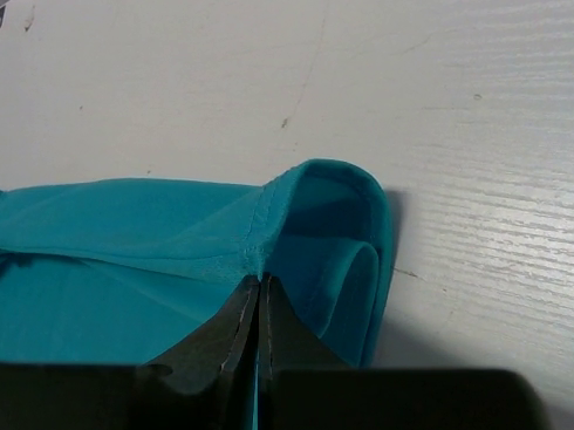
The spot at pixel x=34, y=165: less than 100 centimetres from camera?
Yes.
